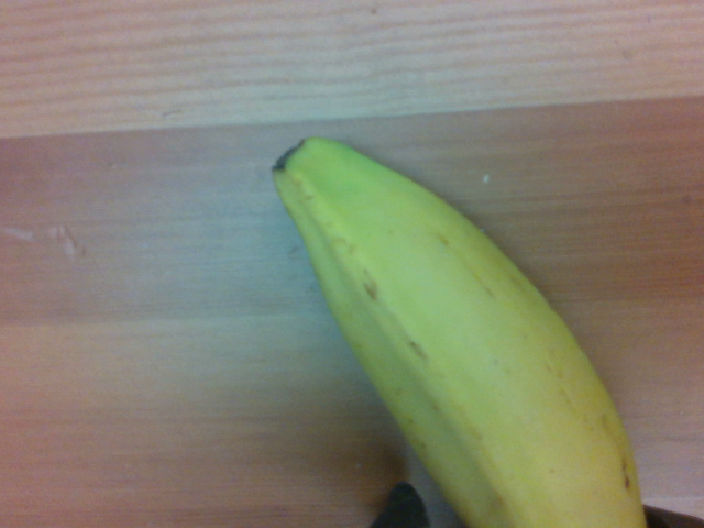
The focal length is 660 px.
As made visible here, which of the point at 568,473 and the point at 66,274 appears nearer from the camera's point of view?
the point at 568,473

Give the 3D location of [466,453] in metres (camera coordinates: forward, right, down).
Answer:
(0.091, 0.016, 0.026)

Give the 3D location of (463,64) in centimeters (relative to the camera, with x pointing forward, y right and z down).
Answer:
(12.1, 2.0, -3.6)

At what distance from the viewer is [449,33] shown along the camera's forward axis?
121 millimetres

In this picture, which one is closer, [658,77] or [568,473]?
[568,473]

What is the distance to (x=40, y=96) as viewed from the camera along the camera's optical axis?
0.125 m

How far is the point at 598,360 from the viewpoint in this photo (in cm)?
12.5

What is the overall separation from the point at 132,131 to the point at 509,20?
0.072 metres

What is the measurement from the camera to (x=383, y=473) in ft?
0.423

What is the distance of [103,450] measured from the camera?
0.430ft

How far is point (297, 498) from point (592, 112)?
91 millimetres

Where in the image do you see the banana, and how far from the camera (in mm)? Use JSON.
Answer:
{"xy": [462, 353], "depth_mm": 89}

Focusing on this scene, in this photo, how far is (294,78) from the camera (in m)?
0.123

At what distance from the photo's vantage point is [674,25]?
0.119 meters

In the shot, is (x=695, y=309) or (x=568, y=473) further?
(x=695, y=309)

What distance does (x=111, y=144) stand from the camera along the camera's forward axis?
0.126m

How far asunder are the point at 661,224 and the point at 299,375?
0.072 m
